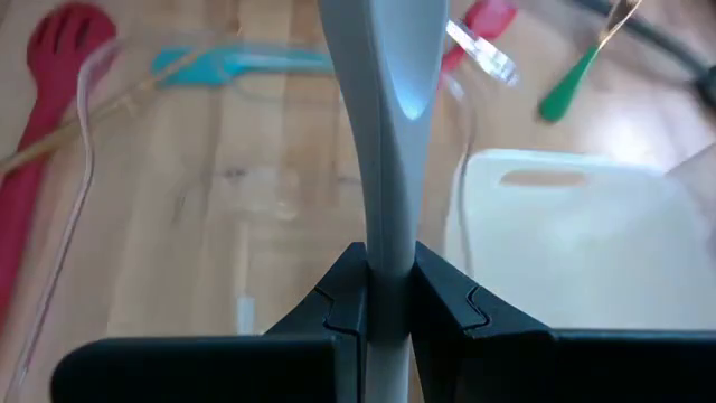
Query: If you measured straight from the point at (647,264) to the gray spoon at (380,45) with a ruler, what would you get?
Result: Approx. 30 centimeters
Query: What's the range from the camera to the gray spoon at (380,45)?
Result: Approx. 8 centimeters
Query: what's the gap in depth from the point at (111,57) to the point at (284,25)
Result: Approx. 4 centimeters
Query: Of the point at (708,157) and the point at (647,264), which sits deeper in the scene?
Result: The point at (708,157)
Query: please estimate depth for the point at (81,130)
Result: Approx. 25 centimeters
